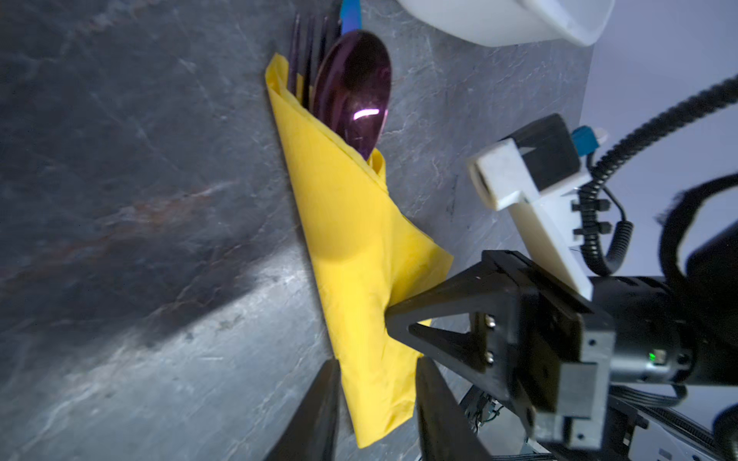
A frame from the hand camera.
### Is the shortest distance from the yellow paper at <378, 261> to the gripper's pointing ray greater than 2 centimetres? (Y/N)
N

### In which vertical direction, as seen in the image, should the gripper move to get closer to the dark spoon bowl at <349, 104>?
up

